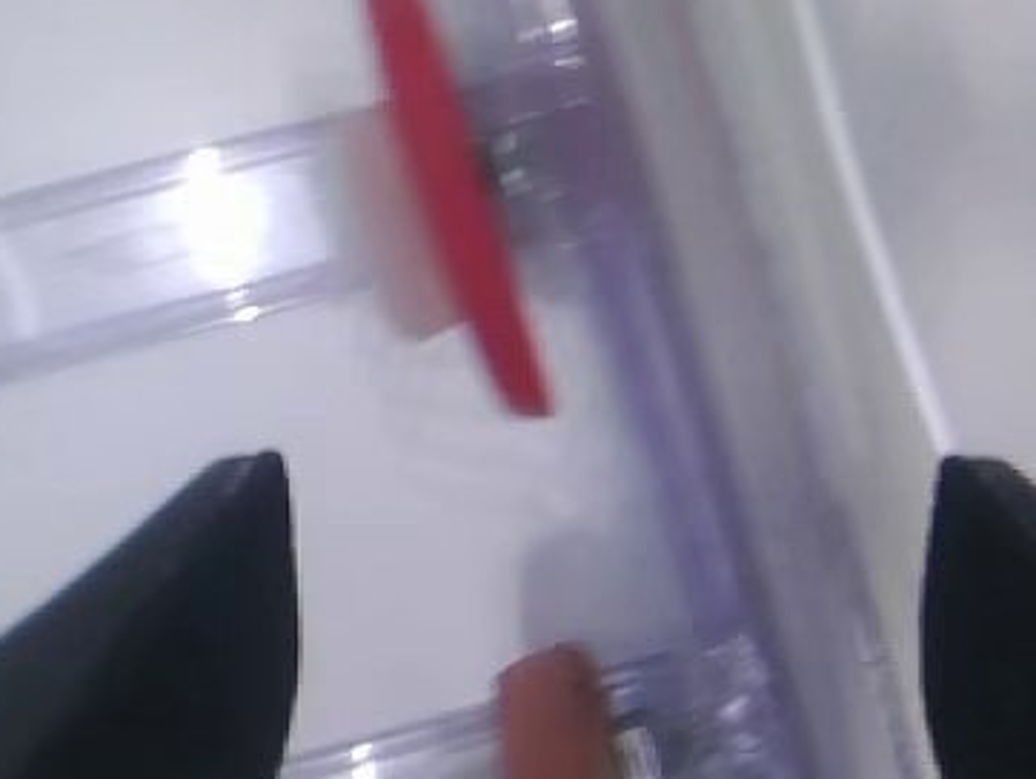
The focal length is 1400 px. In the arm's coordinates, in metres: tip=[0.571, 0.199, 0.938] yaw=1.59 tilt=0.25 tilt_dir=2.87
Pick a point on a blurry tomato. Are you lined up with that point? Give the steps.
Blurry tomato: pixel (456, 181)
Going straight down, the gripper lands at: (545, 220)
Gap right in the image ≈ -0.016 m
Gap up in the image ≈ 0.018 m
Image right, in the arm's axes = (cos(yaw), sin(yaw)) = (cos(1.59), sin(1.59)) = (-0.019, 1.000)
Image up, in the arm's axes = (-sin(yaw), cos(yaw)) = (-1.000, -0.019)
Move = gap right * image right + gap up * image up = -0.016 * (-0.019, 1.000) + 0.018 * (-1.000, -0.019) = (-0.018, -0.016) m
Goal = tip + move = (0.571, 0.199) + (-0.018, -0.016) = (0.553, 0.183) m
Distance to move = sqrt((-0.018)^2 + (-0.016)^2) = 0.024 m
Lined up (within 0.02 m)? 0.024 >= 0.02, so no
